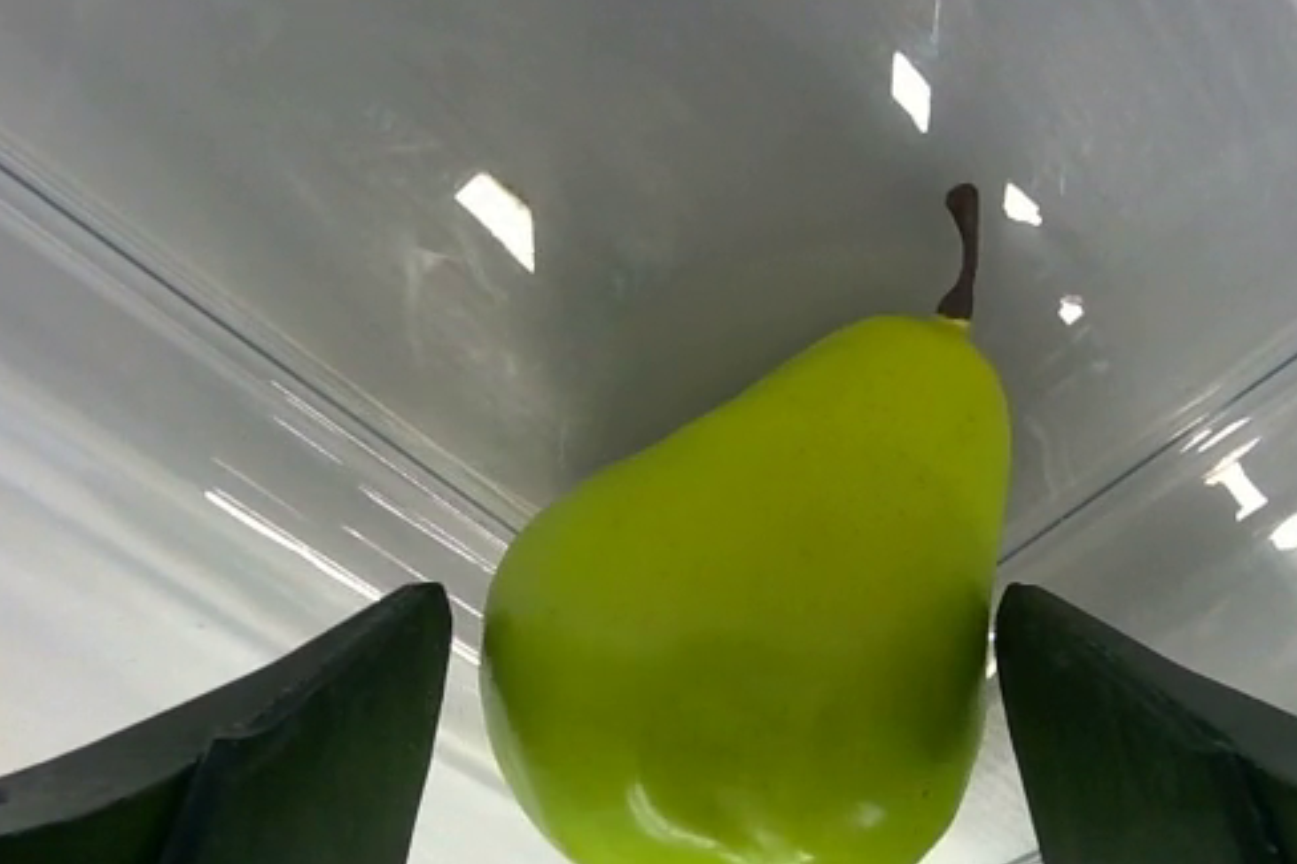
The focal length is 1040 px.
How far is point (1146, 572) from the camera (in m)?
0.20
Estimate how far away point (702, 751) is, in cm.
12.8
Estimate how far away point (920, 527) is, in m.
0.14
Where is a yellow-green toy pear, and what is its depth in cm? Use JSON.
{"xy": [734, 631], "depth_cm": 13.0}
